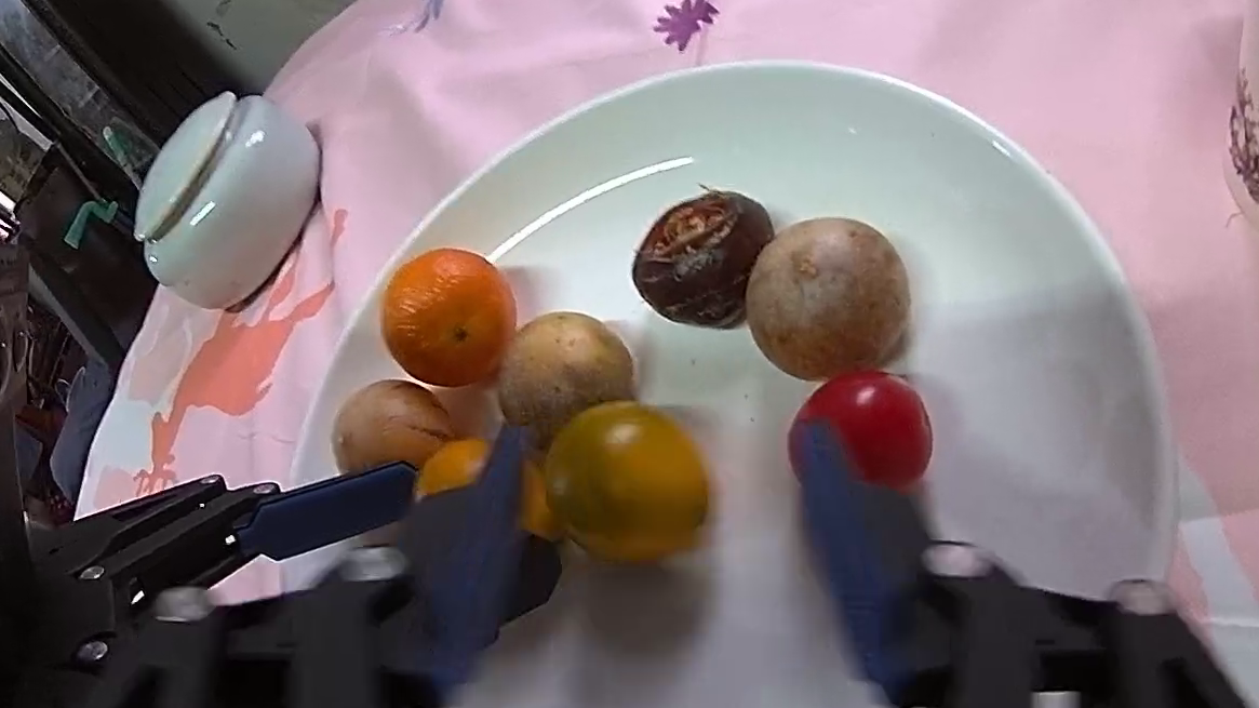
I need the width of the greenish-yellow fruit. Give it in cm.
3.9 cm

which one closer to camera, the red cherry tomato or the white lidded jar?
the red cherry tomato

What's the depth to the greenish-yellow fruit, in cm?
14.1 cm

